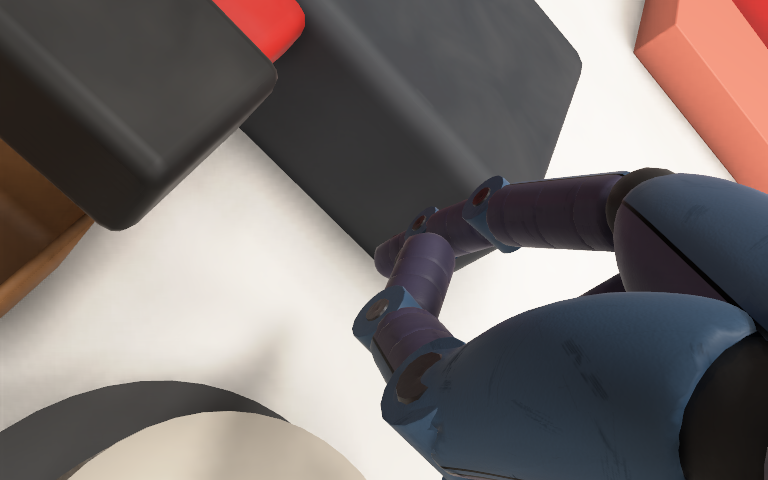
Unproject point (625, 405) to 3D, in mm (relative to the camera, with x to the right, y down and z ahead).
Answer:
(30, 21, 84)

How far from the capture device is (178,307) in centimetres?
24.5

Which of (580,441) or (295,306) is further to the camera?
(295,306)

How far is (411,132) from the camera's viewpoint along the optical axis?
27.0 cm

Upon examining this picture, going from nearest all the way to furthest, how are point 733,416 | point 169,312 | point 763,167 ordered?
point 733,416, point 169,312, point 763,167

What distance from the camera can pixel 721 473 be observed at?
78mm

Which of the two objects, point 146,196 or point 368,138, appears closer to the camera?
point 146,196

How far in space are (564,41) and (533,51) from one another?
4.5 centimetres

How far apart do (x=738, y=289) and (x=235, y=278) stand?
208 mm

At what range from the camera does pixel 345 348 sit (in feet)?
0.944

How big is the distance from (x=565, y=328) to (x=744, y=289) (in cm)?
2.3

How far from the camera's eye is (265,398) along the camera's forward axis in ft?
0.829

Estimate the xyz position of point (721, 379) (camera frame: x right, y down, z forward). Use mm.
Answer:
(40, 16, 79)

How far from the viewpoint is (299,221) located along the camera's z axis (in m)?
0.301

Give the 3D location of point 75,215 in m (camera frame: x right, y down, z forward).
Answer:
(-0.095, -0.008, 0.207)

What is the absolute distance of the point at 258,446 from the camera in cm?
19.3

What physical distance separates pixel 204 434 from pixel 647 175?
133mm

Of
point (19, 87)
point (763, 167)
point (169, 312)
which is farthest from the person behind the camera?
point (763, 167)

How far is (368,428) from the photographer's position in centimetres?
27.8

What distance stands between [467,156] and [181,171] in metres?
0.148

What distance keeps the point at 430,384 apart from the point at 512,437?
22 mm

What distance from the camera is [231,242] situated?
273mm
